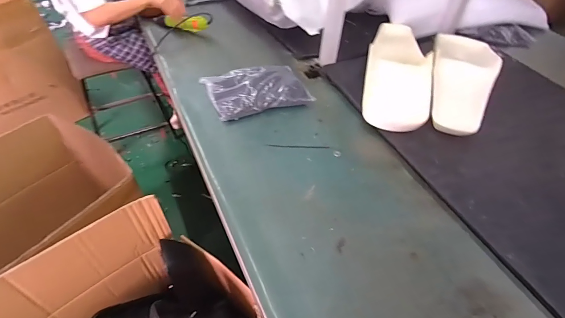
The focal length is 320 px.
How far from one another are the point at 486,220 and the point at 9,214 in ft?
4.844

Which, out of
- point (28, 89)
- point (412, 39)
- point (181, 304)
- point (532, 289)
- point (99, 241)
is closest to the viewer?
point (532, 289)

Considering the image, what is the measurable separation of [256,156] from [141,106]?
1622mm

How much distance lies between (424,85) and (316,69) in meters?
0.364

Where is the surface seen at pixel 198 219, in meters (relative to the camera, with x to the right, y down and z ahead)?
(-0.405, 0.292, 1.540)

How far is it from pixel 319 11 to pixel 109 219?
89.4 centimetres

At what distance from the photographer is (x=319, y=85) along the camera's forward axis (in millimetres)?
1049

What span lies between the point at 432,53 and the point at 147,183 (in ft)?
4.724

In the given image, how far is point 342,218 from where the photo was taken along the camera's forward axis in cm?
68.5

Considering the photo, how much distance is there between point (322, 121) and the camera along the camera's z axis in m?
0.921

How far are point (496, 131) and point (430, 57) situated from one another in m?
0.272

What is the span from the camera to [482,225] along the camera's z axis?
66.3cm

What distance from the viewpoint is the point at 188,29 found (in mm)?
1252

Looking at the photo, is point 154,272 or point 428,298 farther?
point 154,272

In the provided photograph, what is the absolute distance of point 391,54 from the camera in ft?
3.584

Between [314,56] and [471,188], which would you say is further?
[314,56]

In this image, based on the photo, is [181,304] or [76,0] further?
[76,0]

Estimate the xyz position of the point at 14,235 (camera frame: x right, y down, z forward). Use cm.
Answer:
(-96.5, 27.4, 115.2)

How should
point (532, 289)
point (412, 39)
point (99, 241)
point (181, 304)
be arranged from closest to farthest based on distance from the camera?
point (532, 289) < point (99, 241) < point (181, 304) < point (412, 39)

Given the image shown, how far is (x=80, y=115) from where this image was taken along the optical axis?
6.491 ft

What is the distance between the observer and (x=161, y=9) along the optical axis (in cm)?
117.7

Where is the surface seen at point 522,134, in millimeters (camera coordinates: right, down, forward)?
(610, -63, 813)

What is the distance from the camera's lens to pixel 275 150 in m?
0.843
